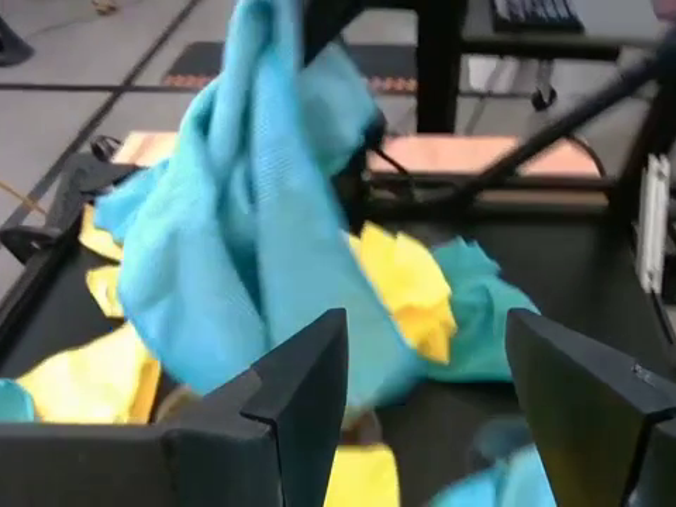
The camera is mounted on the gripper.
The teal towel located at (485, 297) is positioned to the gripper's right.
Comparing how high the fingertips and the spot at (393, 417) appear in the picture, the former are higher.
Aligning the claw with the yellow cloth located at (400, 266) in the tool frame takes 3mm to the right and 115mm down.
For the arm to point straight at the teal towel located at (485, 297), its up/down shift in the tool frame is 126mm down.
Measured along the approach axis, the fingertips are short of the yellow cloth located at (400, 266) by 345mm.
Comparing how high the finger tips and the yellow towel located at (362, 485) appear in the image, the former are higher.
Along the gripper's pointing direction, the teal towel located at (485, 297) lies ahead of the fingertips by 295mm.
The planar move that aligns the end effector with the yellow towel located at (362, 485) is 26mm to the left and 180mm down.
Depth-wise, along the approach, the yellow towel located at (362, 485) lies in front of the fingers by 127mm.
